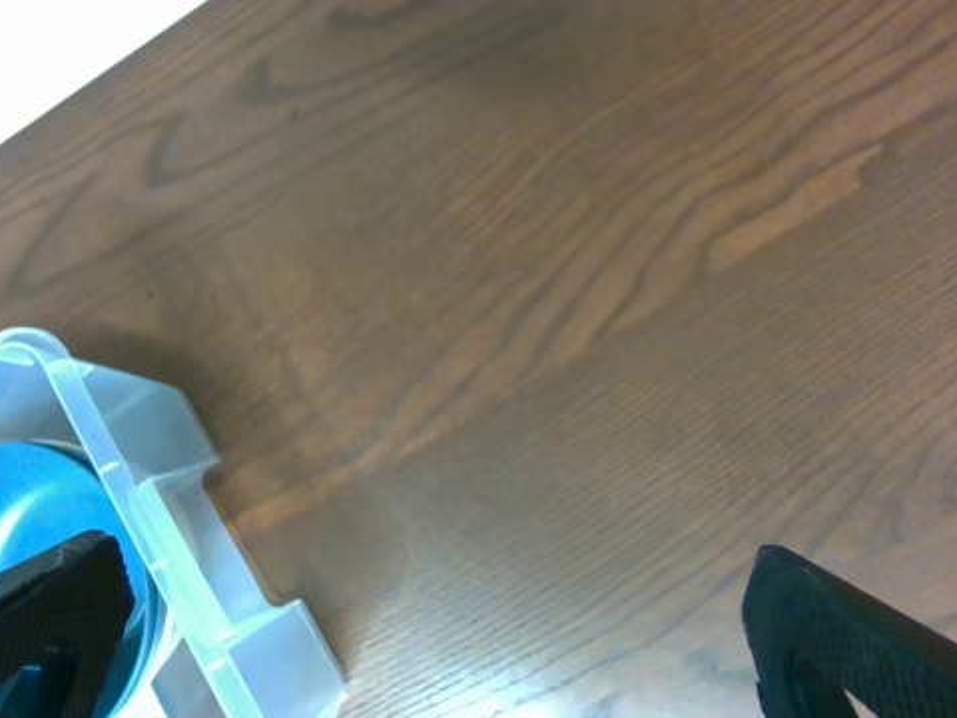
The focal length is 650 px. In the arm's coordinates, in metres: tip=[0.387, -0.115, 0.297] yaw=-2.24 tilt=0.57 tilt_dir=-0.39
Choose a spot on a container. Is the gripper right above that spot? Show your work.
Container: pixel (18, 395)
Where the gripper would land: (517, 473)
Offset right in the picture ≈ -0.266 m
Offset up in the picture ≈ 0.041 m
Picture right, in the arm's axes = (cos(yaw), sin(yaw)) = (cos(-2.24), sin(-2.24)) = (-0.620, -0.784)
Picture up, in the arm's axes = (-sin(yaw), cos(yaw)) = (0.784, -0.620)
Move = offset right × picture right + offset up × picture up = -0.266 × (-0.620, -0.784) + 0.041 × (0.784, -0.620) = (0.197, 0.183) m
Goal = tip + move = (0.387, -0.115) + (0.197, 0.183) = (0.584, 0.068) m
Length of the move = √(0.197² + 0.183²) = 0.269 m
Lined up (within 0.02 m)? 0.269 ≥ 0.02, so no
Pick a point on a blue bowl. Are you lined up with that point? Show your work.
Blue bowl: pixel (14, 497)
Where the gripper would land: (517, 473)
Offset right in the picture ≈ -0.300 m
Offset up in the picture ≈ -0.018 m
Picture right, in the arm's axes = (cos(yaw), sin(yaw)) = (cos(-2.24), sin(-2.24)) = (-0.620, -0.784)
Picture up, in the arm's axes = (-sin(yaw), cos(yaw)) = (0.784, -0.620)
Move = offset right × picture right + offset up × picture up = -0.300 × (-0.620, -0.784) + (-0.018) × (0.784, -0.620) = (0.172, 0.246) m
Goal = tip + move = (0.387, -0.115) + (0.172, 0.246) = (0.559, 0.131) m
Length of the move = √(0.172² + 0.246²) = 0.300 m
Lined up (within 0.02 m)? 0.300 ≥ 0.02, so no
